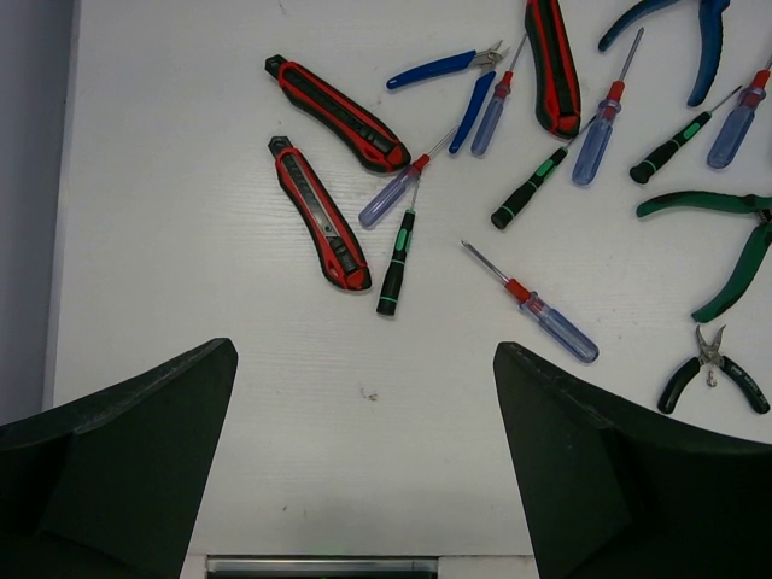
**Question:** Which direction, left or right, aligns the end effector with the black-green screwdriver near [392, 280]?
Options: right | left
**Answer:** right

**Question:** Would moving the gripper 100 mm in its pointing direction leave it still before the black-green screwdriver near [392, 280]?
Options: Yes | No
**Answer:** Yes

